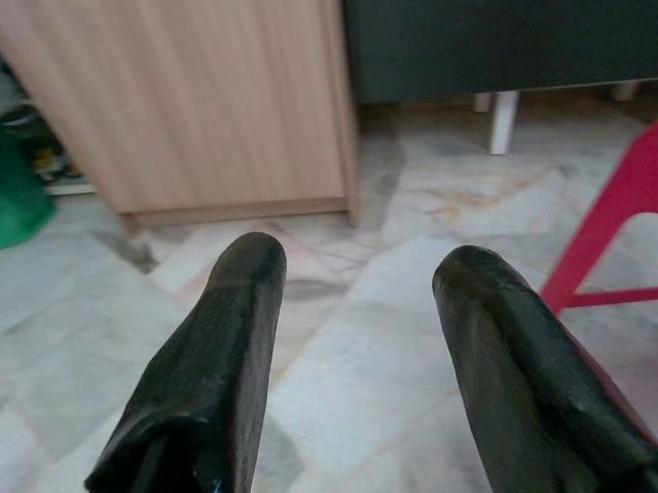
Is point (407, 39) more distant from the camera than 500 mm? yes
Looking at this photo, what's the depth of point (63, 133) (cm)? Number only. 84.8
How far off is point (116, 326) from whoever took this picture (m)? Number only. 0.849
